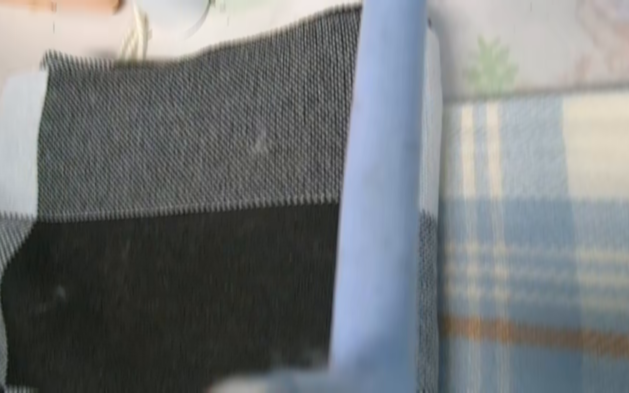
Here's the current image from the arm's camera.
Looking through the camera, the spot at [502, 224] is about 6.8 in away.
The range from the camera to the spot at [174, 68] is 9.4 in.
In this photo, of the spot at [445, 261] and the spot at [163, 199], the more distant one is the spot at [163, 199].
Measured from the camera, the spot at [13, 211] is 9.9 in away.
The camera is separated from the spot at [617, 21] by 7.7 in.
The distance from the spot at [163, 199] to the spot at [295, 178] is 2.5 in.
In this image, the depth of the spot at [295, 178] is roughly 7.7 in.
